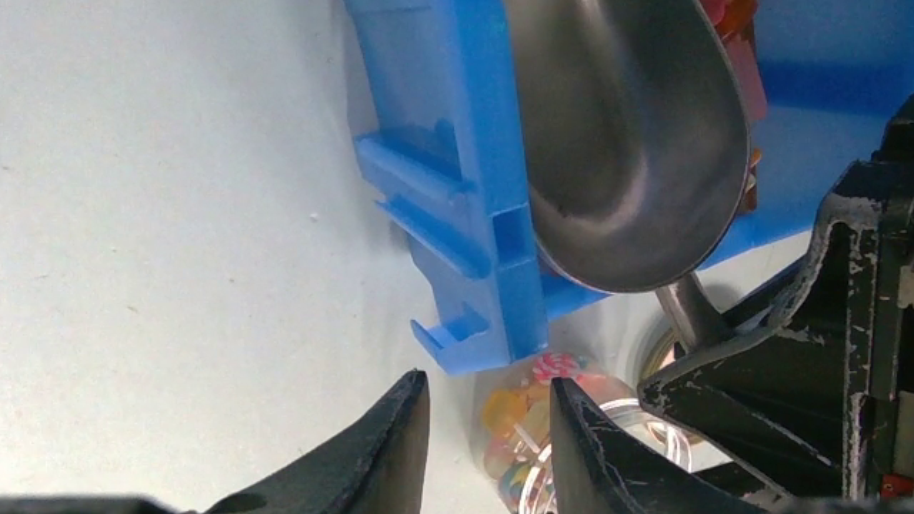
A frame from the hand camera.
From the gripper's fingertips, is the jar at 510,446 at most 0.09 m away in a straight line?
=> no
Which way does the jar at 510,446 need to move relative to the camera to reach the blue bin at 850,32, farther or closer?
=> closer
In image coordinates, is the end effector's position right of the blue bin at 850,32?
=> no
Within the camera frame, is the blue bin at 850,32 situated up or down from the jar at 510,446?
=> up
